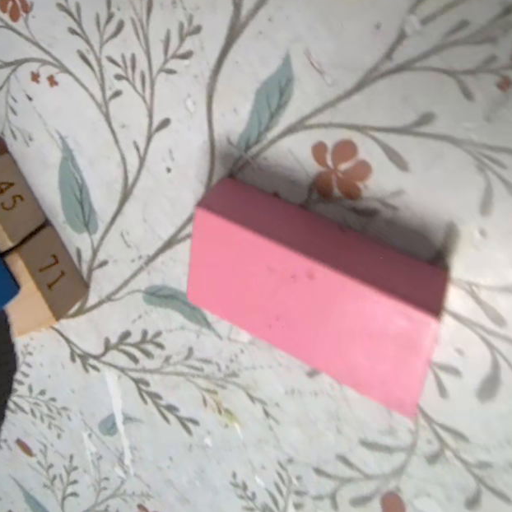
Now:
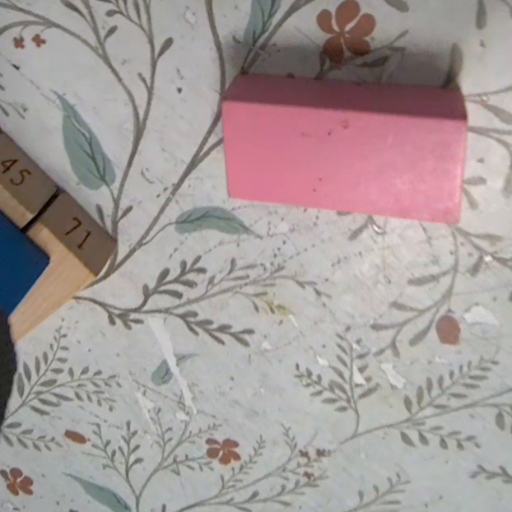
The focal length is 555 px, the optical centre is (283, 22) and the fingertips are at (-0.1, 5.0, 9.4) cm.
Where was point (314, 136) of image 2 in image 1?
[279, 274]
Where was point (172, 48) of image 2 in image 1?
[168, 129]
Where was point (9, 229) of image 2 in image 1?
out of view
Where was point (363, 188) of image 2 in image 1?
[320, 345]
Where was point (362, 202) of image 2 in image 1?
[316, 357]
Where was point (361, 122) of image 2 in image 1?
[328, 279]
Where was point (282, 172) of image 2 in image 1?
[242, 296]
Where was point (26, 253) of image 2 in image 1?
[0, 277]
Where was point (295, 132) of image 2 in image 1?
[260, 263]
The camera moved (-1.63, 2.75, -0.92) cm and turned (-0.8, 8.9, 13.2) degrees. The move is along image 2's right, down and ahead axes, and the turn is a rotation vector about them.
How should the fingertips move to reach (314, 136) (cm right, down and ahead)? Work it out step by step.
Same point in image 1: (279, 274)
Lens distortion: small
Without the rotation = (279, 274) rotated by (0.8, -8.9, -13.2) degrees = (250, 270)
Parallax in y = 270 - 136 = 134 px
Pixels from centre = 270 - 22 = 248 px
Depth = (focal length * move down - pixels from centre * move ahead) / parallax = (555 * 2.75 - 248 * (-0.92)) / 134 = (1526.25 - (-228.16)) / 134 = 1754.41 / 134 = 13.1 cm
Right of the camera ≈ 0.7 cm
Down from the camera ≈ 2.5 cm
Offset = (right, down, depth) - fingertips = (0.7, 2.5, 13.1) - (-0.1, 5.0, 9.4) = (0.8, -2.5, 3.7) cm
Between the fingers? no
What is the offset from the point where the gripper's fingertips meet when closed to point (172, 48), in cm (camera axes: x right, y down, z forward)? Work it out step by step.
Same point in image 1: (168, 129)
Lens distortion: small
Without the rotation = (168, 129) rotated by (0.8, -8.9, -13.2) degrees = (104, 160)
Parallax in y = 160 - 48 = 112 px
Pixels from centre = 160 - 22 = 138 px
Depth = (focal length * move down - pixels from centre * move ahead) / parallax = (555 * 2.75 - 138 * (-0.92)) / 112 = (1526.25 - (-126.96)) / 112 = 1653.21 / 112 = 14.8 cm
Right of the camera = (x - centre x) * depth / focal length = (172 - 283) * 14.8 / 555 = -3.0 cm
Down from the camera = (y - centre y) * depth / focal length = (48 - 22) * 14.8 / 555 = 0.7 cm
Offset = (right, down, depth) - fingertips = (-3.0, 0.7, 14.8) - (-0.1, 5.0, 9.4) = (-2.9, -4.3, 5.4) cm
Between the fingers? no
